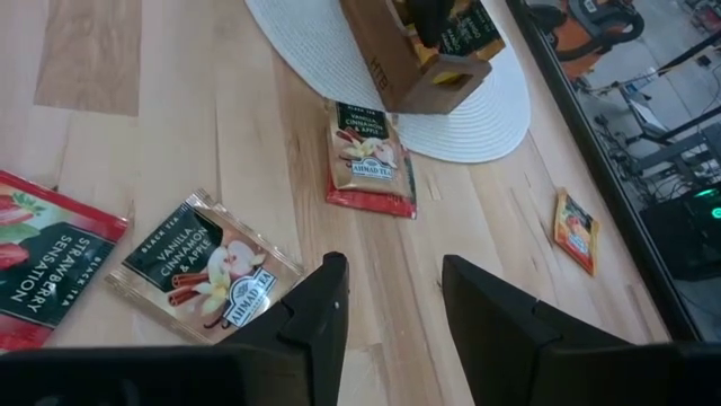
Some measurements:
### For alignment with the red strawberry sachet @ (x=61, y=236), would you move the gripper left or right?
Left.

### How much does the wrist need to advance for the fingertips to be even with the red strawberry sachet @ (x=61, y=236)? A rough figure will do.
Approx. 5 centimeters.

